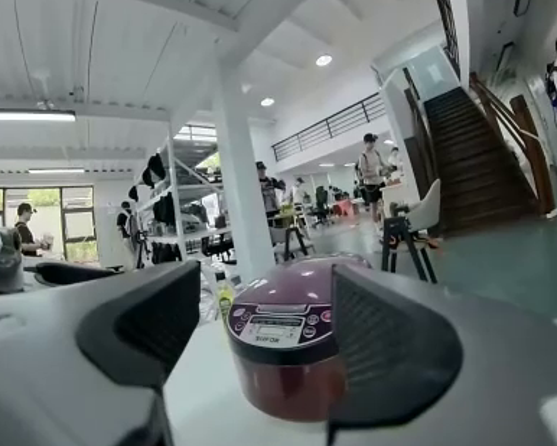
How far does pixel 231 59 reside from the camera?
164.7cm

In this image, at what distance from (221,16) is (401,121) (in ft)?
8.690

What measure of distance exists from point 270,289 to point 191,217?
202.7 cm

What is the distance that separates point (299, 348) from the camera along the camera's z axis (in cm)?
27.4

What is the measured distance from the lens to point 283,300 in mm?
354

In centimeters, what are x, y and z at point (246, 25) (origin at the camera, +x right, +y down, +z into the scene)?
(-25.7, -160.5, 128.3)

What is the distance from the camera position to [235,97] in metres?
1.752

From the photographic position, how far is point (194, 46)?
1.591 metres

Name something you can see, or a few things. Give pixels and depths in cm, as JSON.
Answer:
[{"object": "cooker", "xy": [289, 351], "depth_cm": 27.5}]

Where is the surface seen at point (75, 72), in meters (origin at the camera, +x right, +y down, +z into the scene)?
(-2.204, -1.433, 1.372)

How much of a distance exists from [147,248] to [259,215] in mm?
1747

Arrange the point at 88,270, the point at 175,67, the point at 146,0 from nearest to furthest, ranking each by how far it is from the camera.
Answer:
the point at 88,270
the point at 146,0
the point at 175,67

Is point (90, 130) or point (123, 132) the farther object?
point (123, 132)

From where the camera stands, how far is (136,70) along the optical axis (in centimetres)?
168.1

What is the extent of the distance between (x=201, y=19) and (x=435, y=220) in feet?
7.323

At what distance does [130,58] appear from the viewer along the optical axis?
1.483 meters

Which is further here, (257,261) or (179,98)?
(179,98)

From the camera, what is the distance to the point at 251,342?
0.992ft
